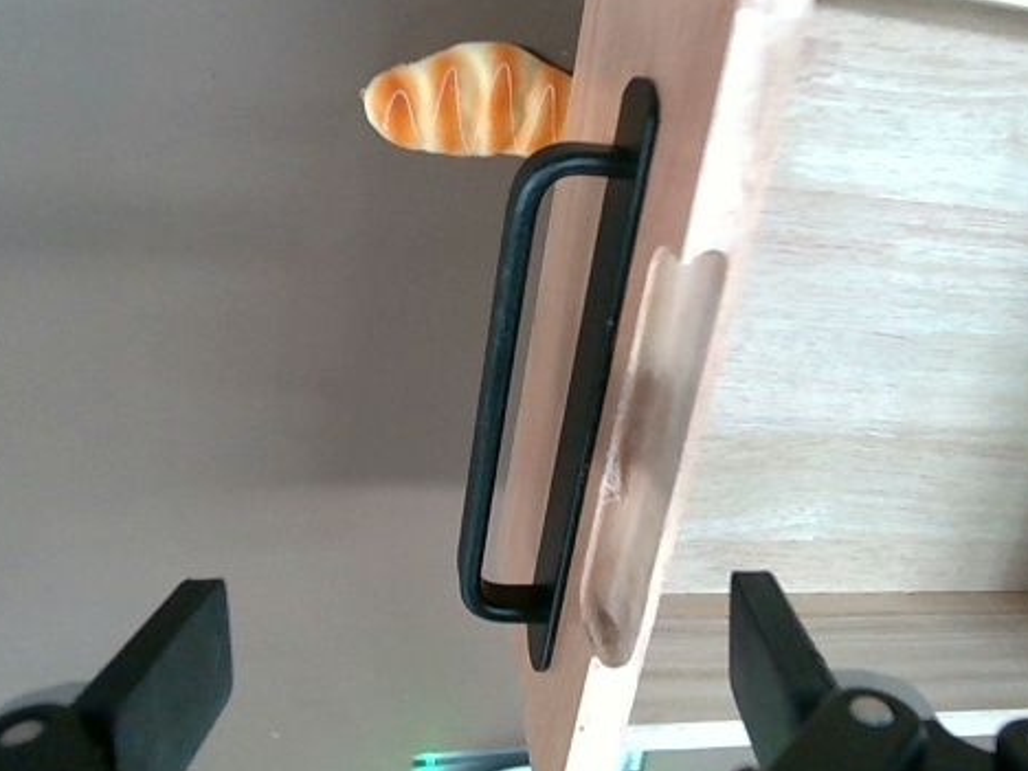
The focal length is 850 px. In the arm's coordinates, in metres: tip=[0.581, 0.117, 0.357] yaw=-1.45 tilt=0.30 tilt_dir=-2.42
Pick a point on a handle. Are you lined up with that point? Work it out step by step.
Handle: at (497, 370)
Where the gripper would land: (408, 135)
Offset right in the image ≈ 0.016 m
Offset up in the image ≈ -0.015 m
Image right, in the arm's axes = (cos(yaw), sin(yaw)) = (cos(-1.45), sin(-1.45)) = (0.121, -0.993)
Image up, in the arm's axes = (-sin(yaw), cos(yaw)) = (0.993, 0.121)
Move = offset right × image right + offset up × image up = 0.016 × (0.121, -0.993) + (-0.015) × (0.993, 0.121) = (-0.013, -0.018) m
Goal = tip + move = (0.581, 0.117) + (-0.013, -0.018) = (0.568, 0.099) m
Length of the move = √((-0.013)² + (-0.018)²) = 0.022 m
Lined up (within 0.02 m)? 0.022 ≥ 0.02, so no
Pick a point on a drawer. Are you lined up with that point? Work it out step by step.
Drawer: at (928, 330)
Where the gripper would land: (408, 135)
Offset right in the image ≈ 0.201 m
Offset up in the image ≈ -0.047 m
Image right, in the arm's axes = (cos(yaw), sin(yaw)) = (cos(-1.45), sin(-1.45)) = (0.121, -0.993)
Image up, in the arm's axes = (-sin(yaw), cos(yaw)) = (0.993, 0.121)
Move = offset right × image right + offset up × image up = 0.201 × (0.121, -0.993) + (-0.047) × (0.993, 0.121) = (-0.022, -0.205) m
Goal = tip + move = (0.581, 0.117) + (-0.022, -0.205) = (0.559, -0.088) m
Length of the move = √((-0.022)² + (-0.205)²) = 0.206 m
Lined up (within 0.02 m)? 0.206 ≥ 0.02, so no
